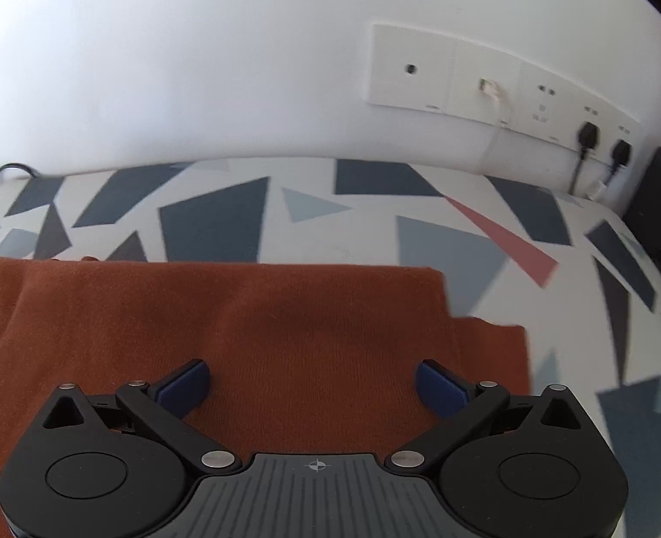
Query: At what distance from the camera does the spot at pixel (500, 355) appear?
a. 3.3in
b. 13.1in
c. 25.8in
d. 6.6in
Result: d.
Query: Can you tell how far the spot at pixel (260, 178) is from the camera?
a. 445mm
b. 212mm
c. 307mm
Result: c.
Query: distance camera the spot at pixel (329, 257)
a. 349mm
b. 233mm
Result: b.
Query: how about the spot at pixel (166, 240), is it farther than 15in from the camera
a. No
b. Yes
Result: a.
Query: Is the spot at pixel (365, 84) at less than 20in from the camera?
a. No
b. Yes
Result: b.
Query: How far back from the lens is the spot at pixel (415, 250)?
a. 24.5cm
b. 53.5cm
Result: a.
